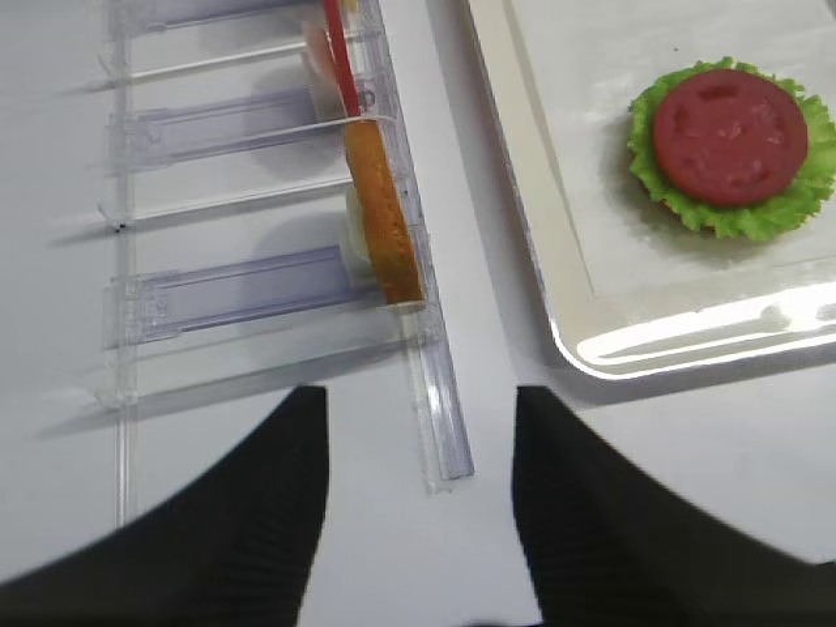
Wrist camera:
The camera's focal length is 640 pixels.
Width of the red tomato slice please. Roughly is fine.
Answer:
8 centimetres.
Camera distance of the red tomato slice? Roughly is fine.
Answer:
35 centimetres.
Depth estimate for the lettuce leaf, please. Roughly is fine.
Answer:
34 centimetres.
